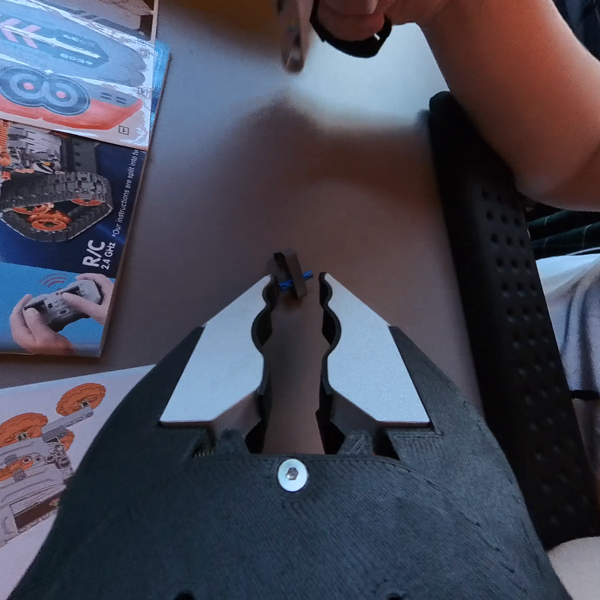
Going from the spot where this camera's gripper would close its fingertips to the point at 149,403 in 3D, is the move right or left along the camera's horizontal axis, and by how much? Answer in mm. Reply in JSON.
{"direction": "left", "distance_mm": 40}

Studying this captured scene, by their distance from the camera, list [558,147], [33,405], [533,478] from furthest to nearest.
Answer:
[558,147]
[533,478]
[33,405]

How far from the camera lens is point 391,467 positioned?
5.1cm

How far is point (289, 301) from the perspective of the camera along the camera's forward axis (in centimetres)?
15.7

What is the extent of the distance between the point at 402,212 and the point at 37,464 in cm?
26.2

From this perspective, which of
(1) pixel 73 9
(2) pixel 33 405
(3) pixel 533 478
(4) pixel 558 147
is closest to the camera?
(2) pixel 33 405

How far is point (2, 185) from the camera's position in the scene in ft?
0.36

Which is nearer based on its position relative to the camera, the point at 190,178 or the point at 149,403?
the point at 149,403

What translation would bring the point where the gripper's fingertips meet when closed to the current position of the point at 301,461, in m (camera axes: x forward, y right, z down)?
(-0.100, 0.001, 0.048)

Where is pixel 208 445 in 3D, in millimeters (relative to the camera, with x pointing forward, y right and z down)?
(64, -23, 37)

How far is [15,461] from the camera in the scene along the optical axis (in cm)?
9.8

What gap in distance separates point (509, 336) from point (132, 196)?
0.28m

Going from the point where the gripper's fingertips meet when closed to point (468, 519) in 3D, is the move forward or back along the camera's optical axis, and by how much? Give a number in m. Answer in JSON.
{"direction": "back", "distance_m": 0.109}

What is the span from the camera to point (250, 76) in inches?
6.93

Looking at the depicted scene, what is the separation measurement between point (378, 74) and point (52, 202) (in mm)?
275

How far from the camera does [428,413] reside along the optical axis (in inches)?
2.56

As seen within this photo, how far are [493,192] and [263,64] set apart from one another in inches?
8.82

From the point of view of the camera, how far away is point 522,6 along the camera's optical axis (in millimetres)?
164

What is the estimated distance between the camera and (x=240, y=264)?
0.15 meters

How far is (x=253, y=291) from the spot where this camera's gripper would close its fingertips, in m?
0.04

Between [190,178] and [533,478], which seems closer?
[190,178]

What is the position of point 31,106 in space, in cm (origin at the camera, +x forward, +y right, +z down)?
(12.0, -12.8, -9.3)

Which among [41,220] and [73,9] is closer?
[41,220]

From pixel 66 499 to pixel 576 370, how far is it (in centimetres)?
41.6

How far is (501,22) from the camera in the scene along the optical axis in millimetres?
169

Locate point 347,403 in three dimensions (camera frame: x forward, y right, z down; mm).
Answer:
(68, 13, 28)

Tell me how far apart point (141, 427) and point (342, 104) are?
9.97 inches
